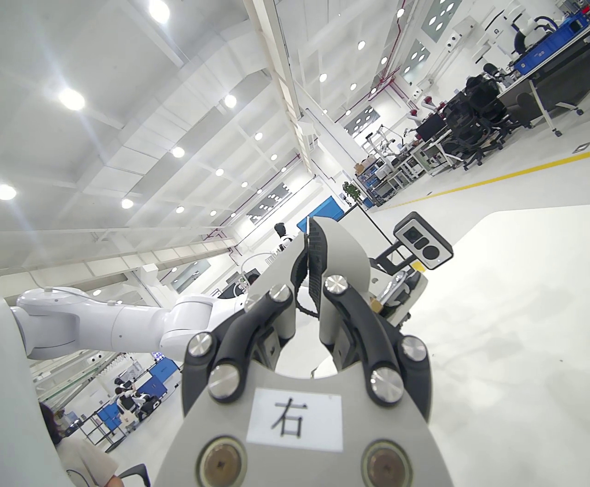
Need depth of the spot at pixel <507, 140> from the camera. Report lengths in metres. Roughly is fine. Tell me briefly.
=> It's about 3.2 m away.
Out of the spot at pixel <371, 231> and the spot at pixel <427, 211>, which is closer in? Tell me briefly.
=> The spot at pixel <371, 231>, I think.
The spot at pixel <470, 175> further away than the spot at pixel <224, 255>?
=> No
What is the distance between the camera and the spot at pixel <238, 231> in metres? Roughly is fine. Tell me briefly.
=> Its depth is about 6.6 m.
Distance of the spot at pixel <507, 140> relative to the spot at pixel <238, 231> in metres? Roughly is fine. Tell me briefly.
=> About 6.2 m.
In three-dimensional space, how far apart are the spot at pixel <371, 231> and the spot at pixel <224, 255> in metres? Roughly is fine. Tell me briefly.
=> approx 5.0 m
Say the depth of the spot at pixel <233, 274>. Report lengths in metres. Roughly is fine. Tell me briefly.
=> It's about 6.3 m away.
